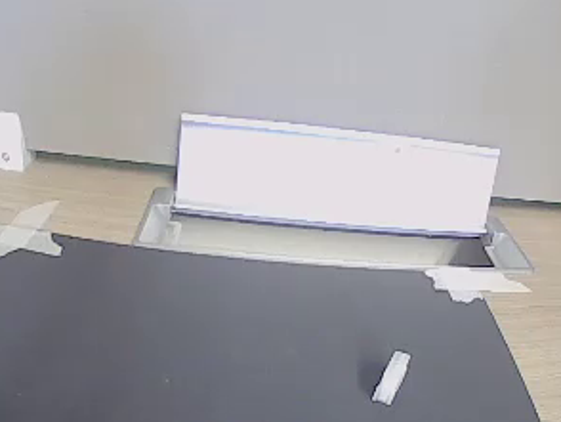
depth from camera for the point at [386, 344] 34.1 cm
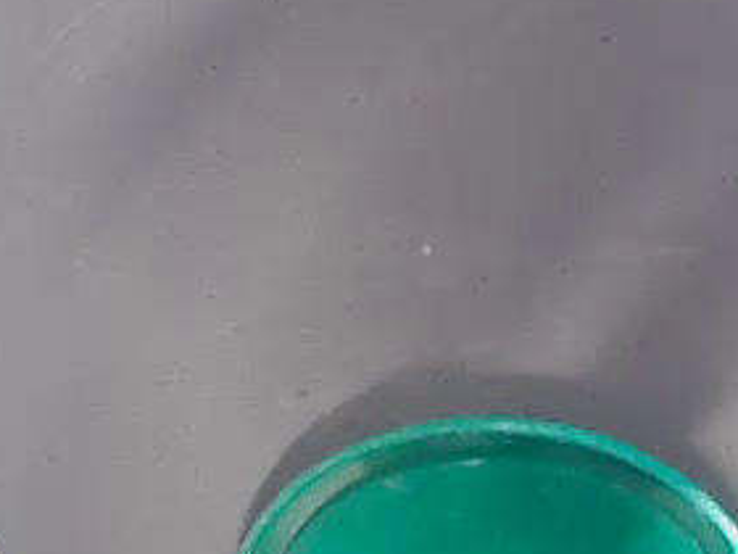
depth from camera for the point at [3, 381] 11.9 cm
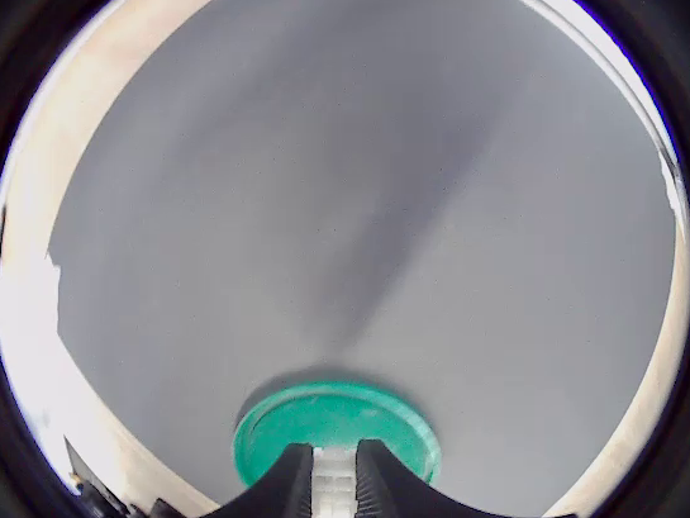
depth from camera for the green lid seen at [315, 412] 12.3 cm
